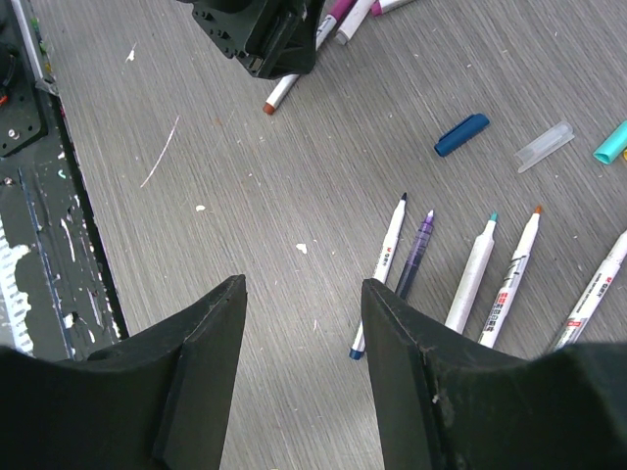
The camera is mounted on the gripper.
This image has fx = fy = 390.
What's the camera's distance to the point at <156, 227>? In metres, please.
Approximately 0.370 metres
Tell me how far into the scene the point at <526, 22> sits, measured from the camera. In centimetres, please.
Approximately 29.2 centimetres
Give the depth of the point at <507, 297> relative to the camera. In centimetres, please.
Approximately 26.9 centimetres
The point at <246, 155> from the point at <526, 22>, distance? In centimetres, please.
Approximately 24.8 centimetres
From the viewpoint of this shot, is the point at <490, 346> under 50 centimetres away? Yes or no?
Yes
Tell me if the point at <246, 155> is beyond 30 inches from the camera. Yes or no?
No
